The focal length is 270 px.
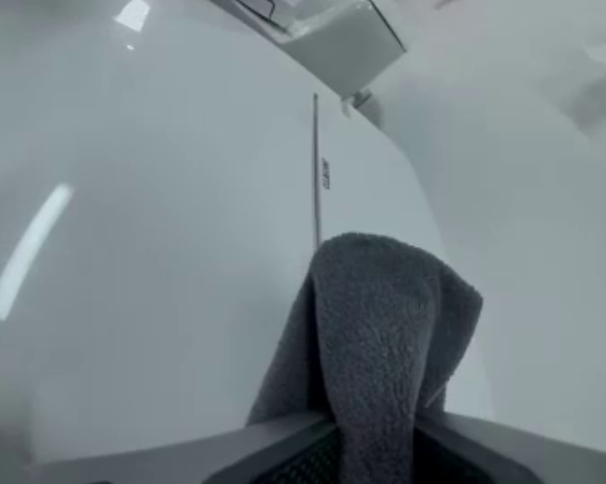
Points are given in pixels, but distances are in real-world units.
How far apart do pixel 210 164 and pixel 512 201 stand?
42.3 centimetres

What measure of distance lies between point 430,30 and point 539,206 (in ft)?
3.505

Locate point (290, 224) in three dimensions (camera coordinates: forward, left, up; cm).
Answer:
(15.8, 0.7, 1.0)

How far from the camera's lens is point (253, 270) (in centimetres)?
12.9

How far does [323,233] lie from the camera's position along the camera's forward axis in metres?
0.169

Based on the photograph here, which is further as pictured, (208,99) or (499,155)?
(499,155)

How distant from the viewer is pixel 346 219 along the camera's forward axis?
19.2 centimetres

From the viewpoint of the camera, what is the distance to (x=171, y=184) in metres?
0.127

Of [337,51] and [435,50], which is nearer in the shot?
[337,51]

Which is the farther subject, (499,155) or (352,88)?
(352,88)

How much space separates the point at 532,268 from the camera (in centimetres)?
28.1

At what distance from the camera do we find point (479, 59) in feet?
1.942

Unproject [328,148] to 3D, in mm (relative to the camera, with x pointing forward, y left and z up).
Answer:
(235, -20, 81)

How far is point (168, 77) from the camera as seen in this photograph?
6.37 inches

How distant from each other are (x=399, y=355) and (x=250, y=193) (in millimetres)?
113

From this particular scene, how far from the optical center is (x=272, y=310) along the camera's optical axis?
12.2 centimetres

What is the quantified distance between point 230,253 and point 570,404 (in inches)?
14.07

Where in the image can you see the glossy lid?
(60, 193)

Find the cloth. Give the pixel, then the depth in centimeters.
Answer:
(381,355), 8.3 centimeters
